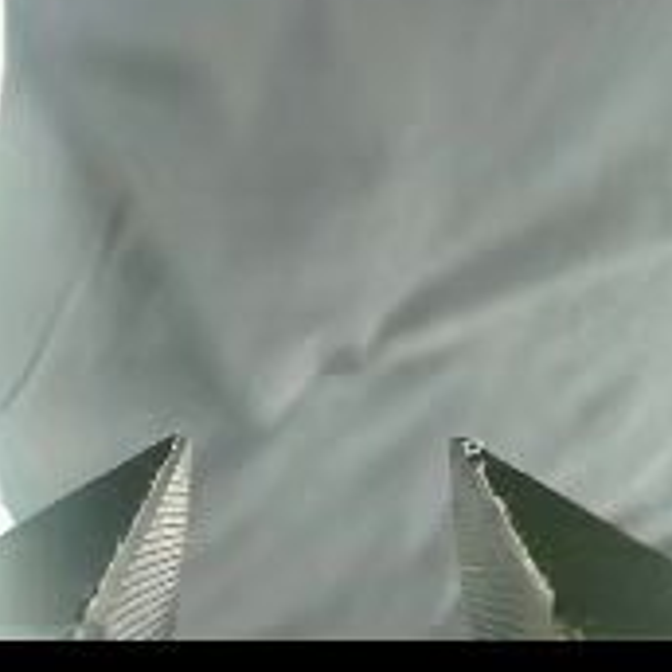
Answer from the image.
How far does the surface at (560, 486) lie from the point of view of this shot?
343 millimetres

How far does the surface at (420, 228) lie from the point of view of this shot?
241 millimetres

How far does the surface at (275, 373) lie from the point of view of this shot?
243 millimetres

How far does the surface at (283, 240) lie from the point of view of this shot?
221 millimetres

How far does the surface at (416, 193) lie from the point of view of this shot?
234 millimetres

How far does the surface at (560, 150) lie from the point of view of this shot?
251 millimetres

